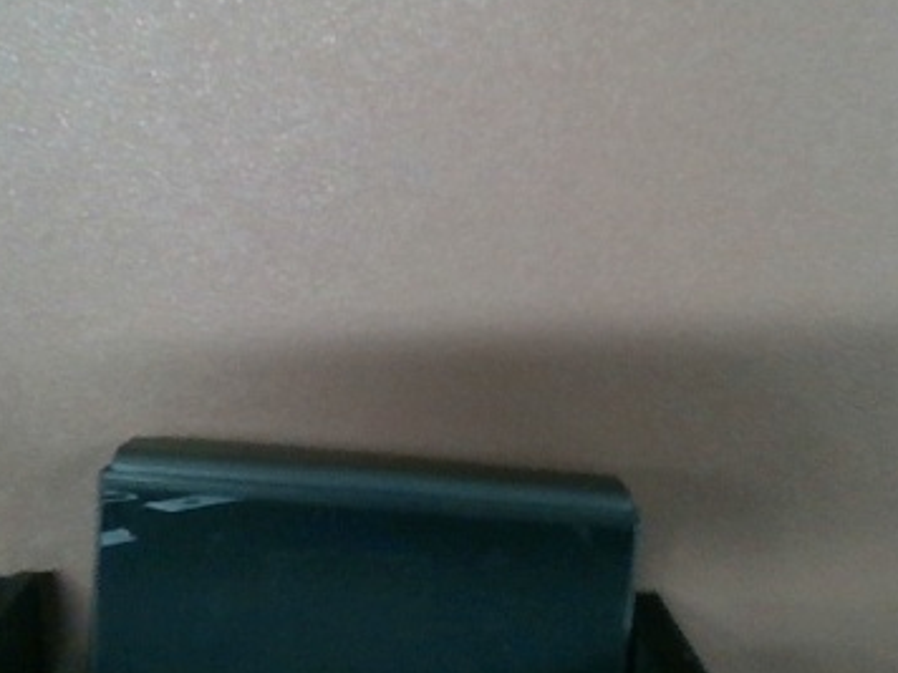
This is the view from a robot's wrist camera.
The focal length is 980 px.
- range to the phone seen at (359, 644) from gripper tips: 1.4 in.
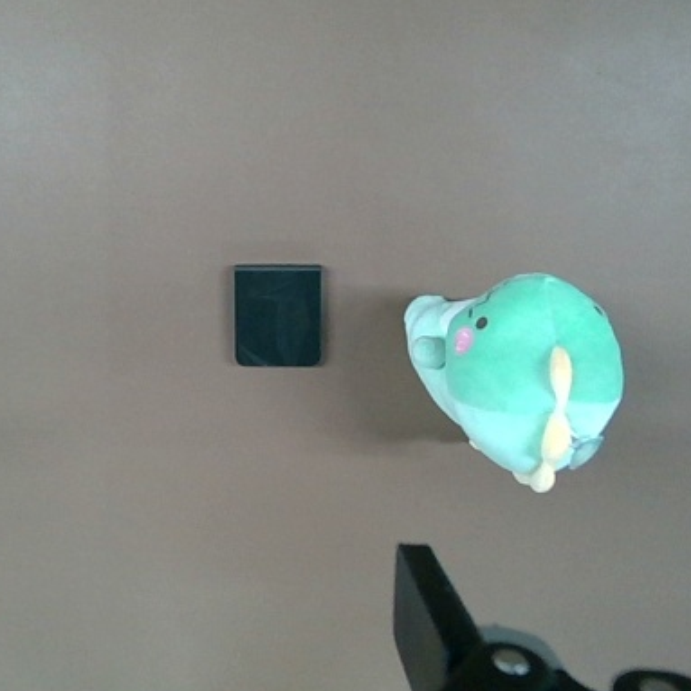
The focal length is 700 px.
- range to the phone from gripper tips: 16.6 in.
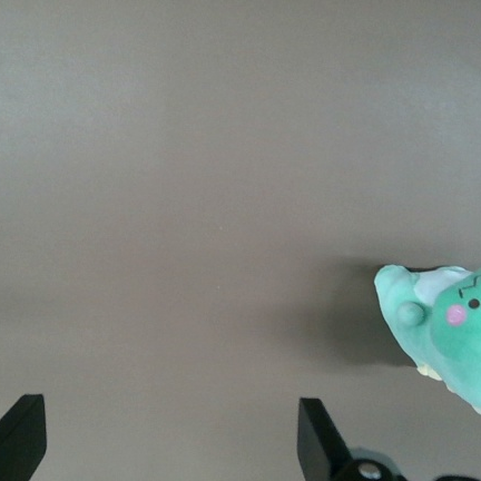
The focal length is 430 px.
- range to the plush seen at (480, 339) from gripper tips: 11.2 in.
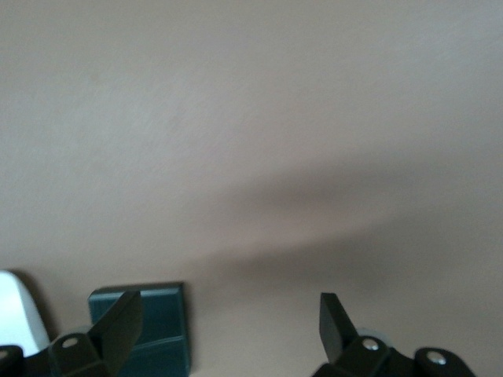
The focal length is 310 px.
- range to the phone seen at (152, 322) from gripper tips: 4.4 in.
